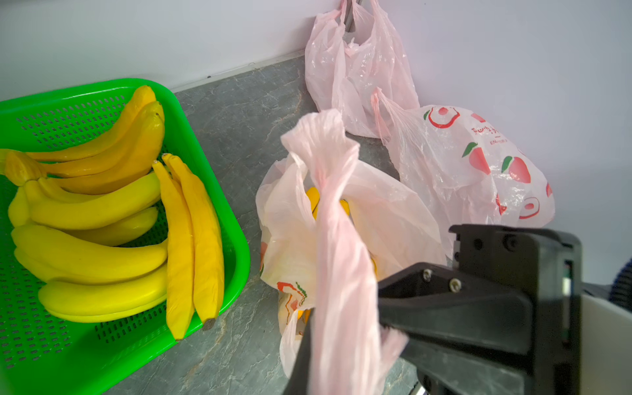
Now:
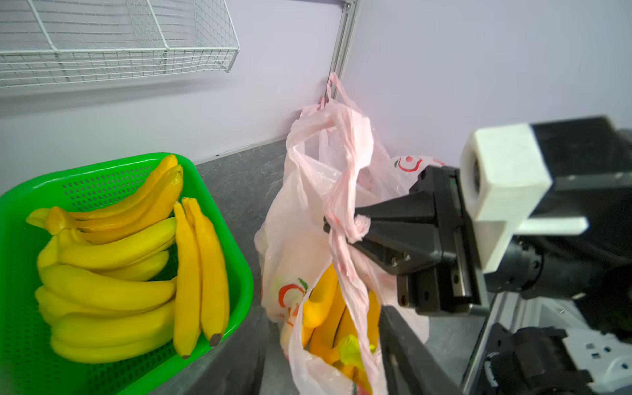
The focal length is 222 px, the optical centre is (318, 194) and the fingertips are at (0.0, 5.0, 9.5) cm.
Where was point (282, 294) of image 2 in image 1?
[281, 286]
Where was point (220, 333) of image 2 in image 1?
[213, 317]
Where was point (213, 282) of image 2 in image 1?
[206, 257]
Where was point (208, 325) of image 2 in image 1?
[201, 308]
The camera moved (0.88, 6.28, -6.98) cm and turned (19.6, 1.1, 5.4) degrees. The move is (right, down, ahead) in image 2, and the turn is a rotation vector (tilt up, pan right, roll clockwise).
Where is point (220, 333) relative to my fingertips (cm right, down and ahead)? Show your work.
Same point in image 1: (213, 317)
Lens distortion: small
Without the rotation = (213, 317) rotated by (-19.6, -1.1, -5.4) degrees = (192, 463)
Parallax in y = 463 - 333 = 130 px
Pixels from centre = 463 - 194 = 269 px
Depth = (focal length × move down - pixels from centre × move ahead) / parallax = (222 × 6.28 - 269 × (-6.98)) / 130 = (1394.16 - (-1877.62)) / 130 = 3271.78 / 130 = 25.2 cm
Right of the camera ≈ -11.2 cm
Down from the camera ≈ 14.8 cm
Offset = (right, down, depth) - fingertips = (-11.2, 14.8, 25.2) - (0.0, 5.0, 9.5) = (-11.2, 9.8, 15.7) cm
Between the fingers? no
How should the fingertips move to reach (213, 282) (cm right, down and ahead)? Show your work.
Same point in image 1: (206, 257)
Lens distortion: small
Without the rotation = (206, 257) rotated by (-19.6, -1.1, -5.4) degrees = (190, 367)
Parallax in y = 367 - 282 = 85 px
Pixels from centre = 367 - 194 = 173 px
Depth = (focal length × move down - pixels from centre × move ahead) / parallax = (222 × 6.28 - 173 × (-6.98)) / 85 = (1394.16 - (-1207.54)) / 85 = 2601.7 / 85 = 30.6 cm
Right of the camera ≈ -14.6 cm
Down from the camera ≈ 11.4 cm
Offset = (right, down, depth) - fingertips = (-14.6, 11.4, 30.6) - (0.0, 5.0, 9.5) = (-14.6, 6.4, 21.1) cm
Between the fingers? no
